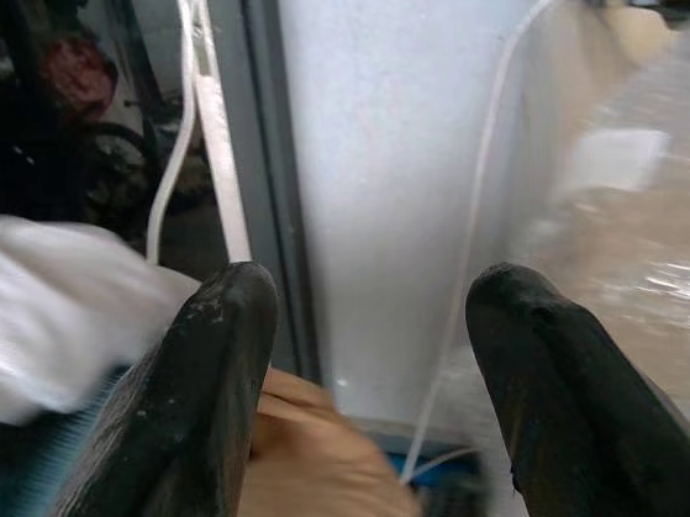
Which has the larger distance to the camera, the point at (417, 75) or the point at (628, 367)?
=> the point at (417, 75)
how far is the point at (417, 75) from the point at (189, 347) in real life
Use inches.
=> approx. 25.0 inches
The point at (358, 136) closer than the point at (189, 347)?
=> no
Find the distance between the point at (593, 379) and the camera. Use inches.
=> approx. 2.5 inches
